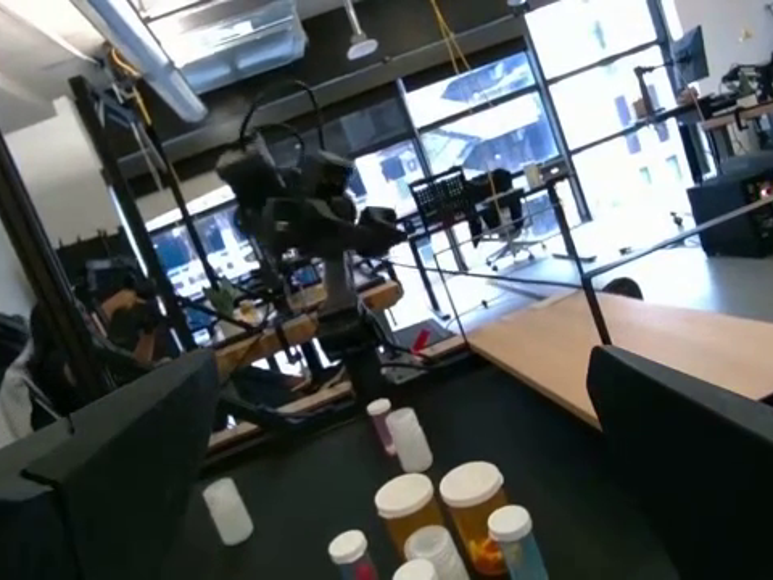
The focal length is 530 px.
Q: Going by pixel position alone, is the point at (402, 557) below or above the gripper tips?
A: below
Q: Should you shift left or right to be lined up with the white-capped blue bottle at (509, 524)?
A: right
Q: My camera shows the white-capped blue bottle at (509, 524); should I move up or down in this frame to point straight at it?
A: down
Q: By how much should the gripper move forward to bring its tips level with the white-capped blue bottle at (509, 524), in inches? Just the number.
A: 6.0
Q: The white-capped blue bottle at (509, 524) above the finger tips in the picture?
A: no
